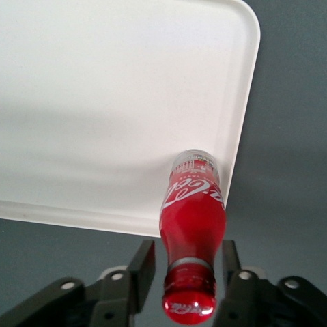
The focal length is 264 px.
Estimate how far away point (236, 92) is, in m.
0.28
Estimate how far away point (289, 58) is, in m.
0.27
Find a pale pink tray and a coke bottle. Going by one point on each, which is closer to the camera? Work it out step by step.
Pale pink tray: pixel (82, 103), depth ≈ 27.6 cm
Coke bottle: pixel (191, 226), depth ≈ 16.9 cm
Depths: 16.9 < 27.6
Answer: coke bottle
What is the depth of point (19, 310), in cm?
8.8
